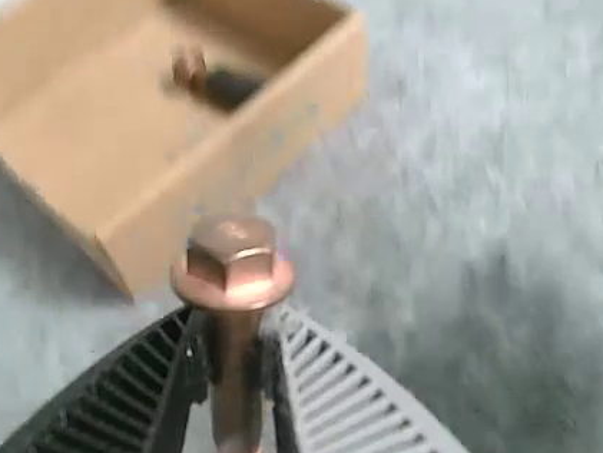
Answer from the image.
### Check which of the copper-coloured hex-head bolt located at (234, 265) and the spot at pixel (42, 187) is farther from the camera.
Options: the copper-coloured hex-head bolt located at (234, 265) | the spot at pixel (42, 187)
the spot at pixel (42, 187)

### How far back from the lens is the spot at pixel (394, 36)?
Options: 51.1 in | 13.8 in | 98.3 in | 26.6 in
13.8 in

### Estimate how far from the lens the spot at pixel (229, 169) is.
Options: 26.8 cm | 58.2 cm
26.8 cm

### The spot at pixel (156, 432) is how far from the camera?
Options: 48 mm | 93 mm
93 mm

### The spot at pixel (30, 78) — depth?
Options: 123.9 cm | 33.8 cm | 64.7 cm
33.8 cm

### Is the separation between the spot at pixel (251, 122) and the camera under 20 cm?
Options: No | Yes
No

